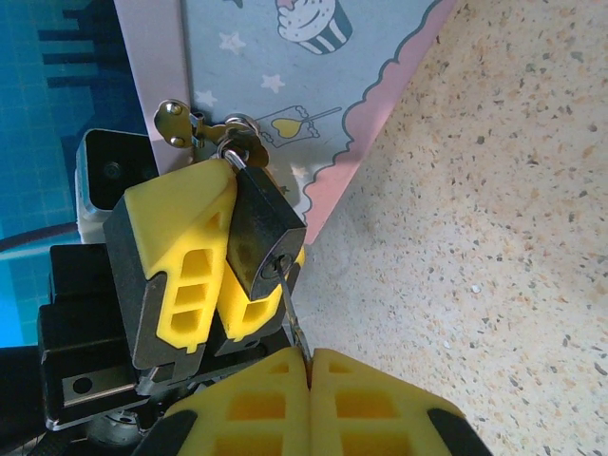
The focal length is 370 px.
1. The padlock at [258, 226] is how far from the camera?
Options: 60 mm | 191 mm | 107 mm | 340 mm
107 mm
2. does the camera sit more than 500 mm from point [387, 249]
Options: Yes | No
No
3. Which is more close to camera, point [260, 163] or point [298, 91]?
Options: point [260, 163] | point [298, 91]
point [298, 91]
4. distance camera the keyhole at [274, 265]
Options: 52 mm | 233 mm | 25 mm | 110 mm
110 mm
